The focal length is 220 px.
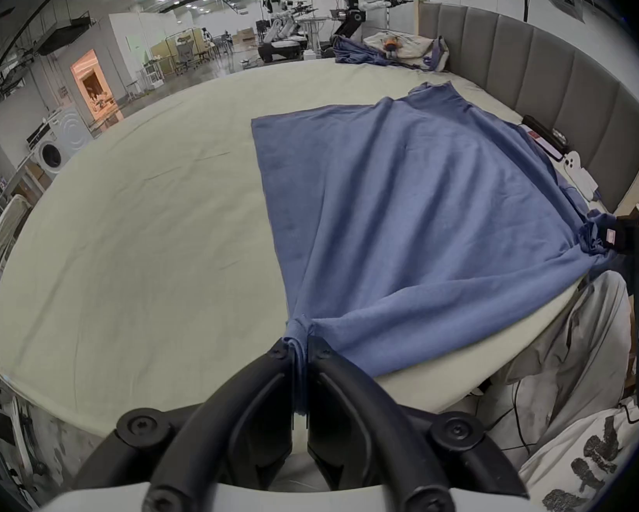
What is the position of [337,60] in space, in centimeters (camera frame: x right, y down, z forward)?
(9.1, -77.4, 64.6)

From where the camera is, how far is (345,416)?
2.42 inches

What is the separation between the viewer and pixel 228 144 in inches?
12.23

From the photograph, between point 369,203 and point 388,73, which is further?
point 388,73

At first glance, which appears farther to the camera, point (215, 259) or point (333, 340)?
point (215, 259)

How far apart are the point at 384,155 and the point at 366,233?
0.139 metres

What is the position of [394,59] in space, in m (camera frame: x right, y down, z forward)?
(0.330, -0.791, 0.630)

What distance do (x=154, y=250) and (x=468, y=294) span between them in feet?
1.039

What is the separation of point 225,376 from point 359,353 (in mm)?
100

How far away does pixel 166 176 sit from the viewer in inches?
11.07

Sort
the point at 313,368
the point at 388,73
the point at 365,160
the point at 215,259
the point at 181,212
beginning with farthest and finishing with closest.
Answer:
1. the point at 388,73
2. the point at 365,160
3. the point at 181,212
4. the point at 215,259
5. the point at 313,368

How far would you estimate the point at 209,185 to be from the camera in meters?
0.257

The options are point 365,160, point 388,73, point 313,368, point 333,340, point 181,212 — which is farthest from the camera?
point 388,73

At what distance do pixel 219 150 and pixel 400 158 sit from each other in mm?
276

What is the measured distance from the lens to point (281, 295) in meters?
0.175

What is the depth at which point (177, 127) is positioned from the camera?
1.301ft

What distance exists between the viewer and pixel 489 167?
261 mm

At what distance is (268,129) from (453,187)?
0.980ft

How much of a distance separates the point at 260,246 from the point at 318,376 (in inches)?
5.80

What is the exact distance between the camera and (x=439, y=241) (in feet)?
0.641

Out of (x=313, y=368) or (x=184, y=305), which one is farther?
(x=184, y=305)

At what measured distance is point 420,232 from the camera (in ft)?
0.647

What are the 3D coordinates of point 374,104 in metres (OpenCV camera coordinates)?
(0.120, -0.309, 0.376)
